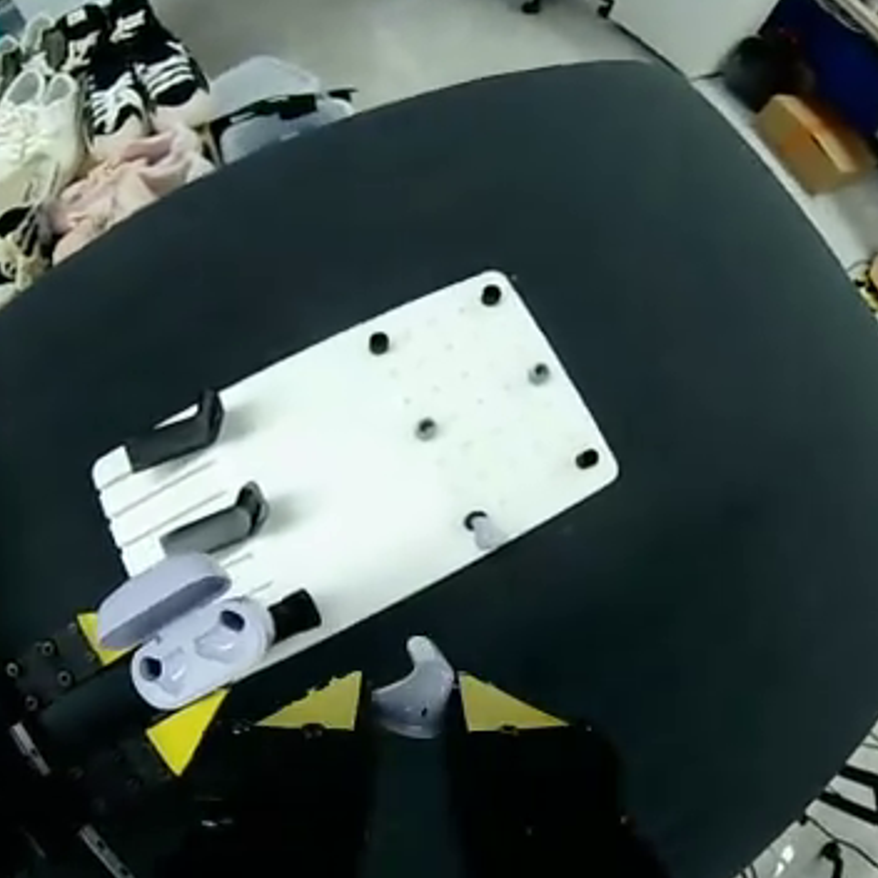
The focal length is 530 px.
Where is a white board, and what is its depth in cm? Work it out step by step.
Position in the image: (370, 502)
Edge pixels: (292, 357), (411, 595)
Span in pixels = sqrt((411 - 292)^2 + (595 - 357)^2) = 266 px
Physical span: about 16.1 cm
Distance from the camera = focal length * physical span / span in pixels = 530 * 16.1 / 266 = 32.1 cm
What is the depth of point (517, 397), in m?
0.319
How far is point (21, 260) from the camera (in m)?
0.526
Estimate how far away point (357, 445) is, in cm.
30.7
